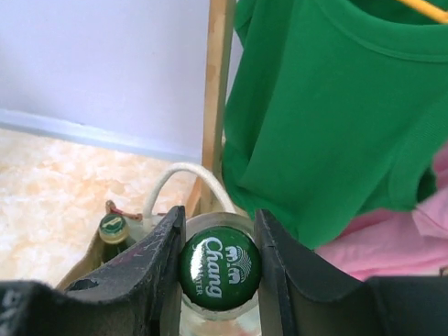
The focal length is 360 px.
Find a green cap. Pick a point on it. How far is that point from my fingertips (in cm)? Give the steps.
Where the fingertips would meet: at (223, 214), depth ~ 14.9 cm
Green cap: at (219, 259), depth ~ 11.2 cm
Ahead = object depth - fingertip depth = 11.2 - 14.9 = -3.7 cm
Right of the fingertips ~ 0.0 cm
Down from the fingertips ~ 0.9 cm
Total distance = sqrt(ahead**2 + right**2 + down**2) = sqrt((-3.7)**2 + 0.0**2 + 0.9**2) = 3.8 cm
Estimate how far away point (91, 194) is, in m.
0.590
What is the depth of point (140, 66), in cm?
56.8
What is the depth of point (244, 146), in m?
0.542
